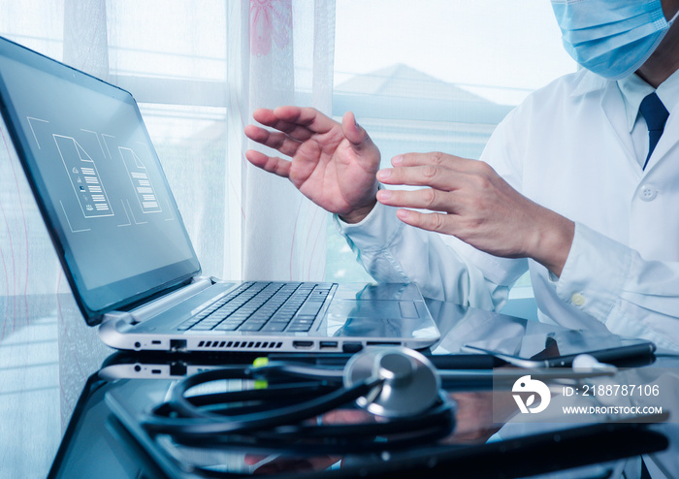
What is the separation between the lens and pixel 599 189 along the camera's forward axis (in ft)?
2.84

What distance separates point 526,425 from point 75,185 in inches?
19.0

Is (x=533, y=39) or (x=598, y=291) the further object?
(x=533, y=39)

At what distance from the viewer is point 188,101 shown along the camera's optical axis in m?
1.11

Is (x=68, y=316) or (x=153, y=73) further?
(x=153, y=73)

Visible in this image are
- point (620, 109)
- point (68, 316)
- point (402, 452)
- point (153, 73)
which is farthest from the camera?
point (153, 73)

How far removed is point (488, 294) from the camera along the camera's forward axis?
0.94m

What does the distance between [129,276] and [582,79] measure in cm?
94

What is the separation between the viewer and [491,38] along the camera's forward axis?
4.65 feet

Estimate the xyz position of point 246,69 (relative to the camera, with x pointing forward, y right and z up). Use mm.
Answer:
(1128, -228, 419)

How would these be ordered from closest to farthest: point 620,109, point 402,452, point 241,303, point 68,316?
point 402,452, point 241,303, point 68,316, point 620,109

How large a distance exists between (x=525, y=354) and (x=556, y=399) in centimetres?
11

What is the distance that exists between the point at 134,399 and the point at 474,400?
0.78ft

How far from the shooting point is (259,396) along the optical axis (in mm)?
273

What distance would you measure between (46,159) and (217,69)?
749 millimetres

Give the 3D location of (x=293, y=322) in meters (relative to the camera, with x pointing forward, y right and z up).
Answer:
(0.45, -0.05, -0.08)

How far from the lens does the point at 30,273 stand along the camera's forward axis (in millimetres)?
958

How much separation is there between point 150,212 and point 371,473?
565mm

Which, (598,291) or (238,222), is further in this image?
(238,222)

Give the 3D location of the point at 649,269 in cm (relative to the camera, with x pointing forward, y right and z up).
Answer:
(62, 42, -4)

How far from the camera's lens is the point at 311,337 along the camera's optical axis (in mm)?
392

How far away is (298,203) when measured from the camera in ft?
3.91

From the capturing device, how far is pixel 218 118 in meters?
1.15
